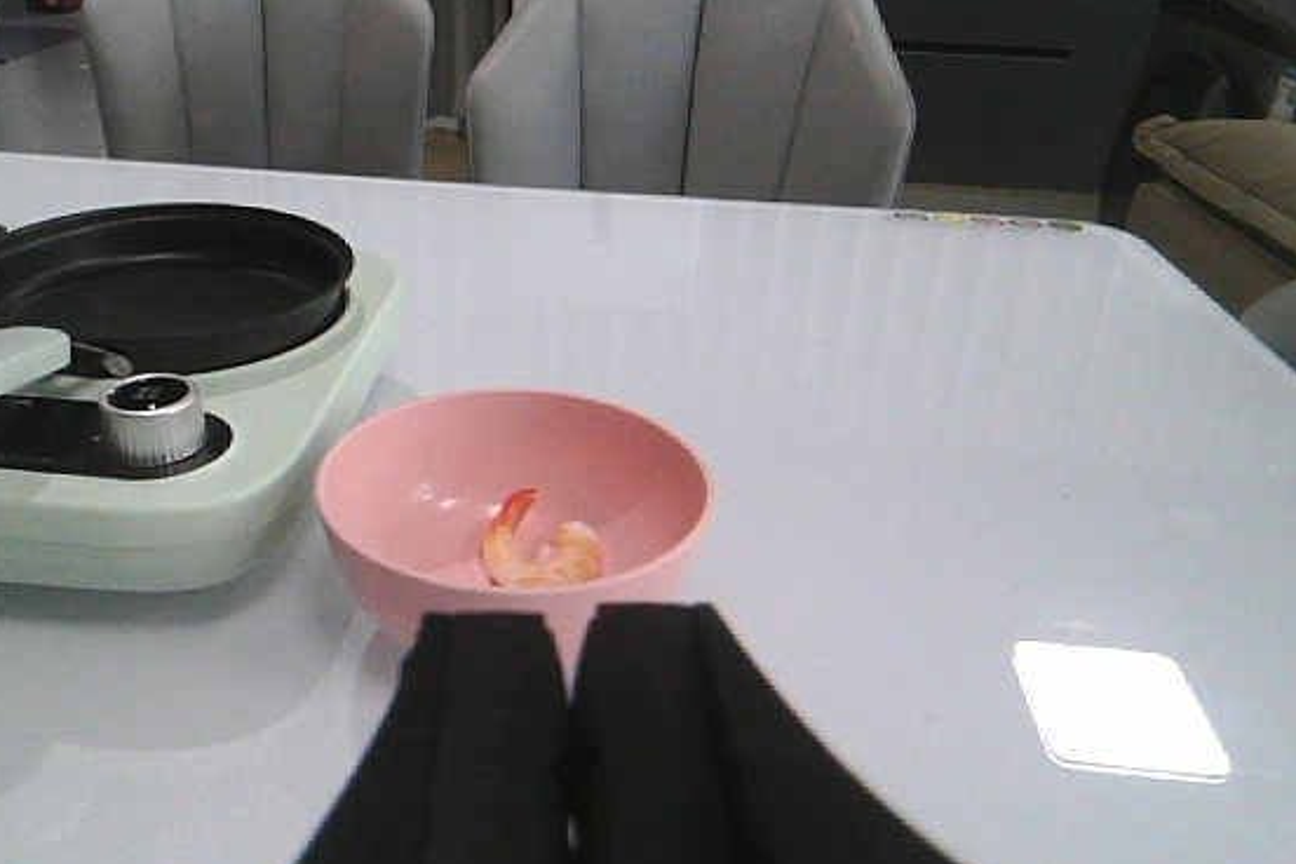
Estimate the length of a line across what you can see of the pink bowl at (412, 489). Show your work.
Actual size ≈ 12.2 cm
Opposite edges: (314, 487), (692, 552)
Apparent size = √((692 - 314)² + (552 - 487)²) = 384 px
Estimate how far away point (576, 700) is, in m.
0.10
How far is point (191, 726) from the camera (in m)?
0.36
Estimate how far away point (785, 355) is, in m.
0.63
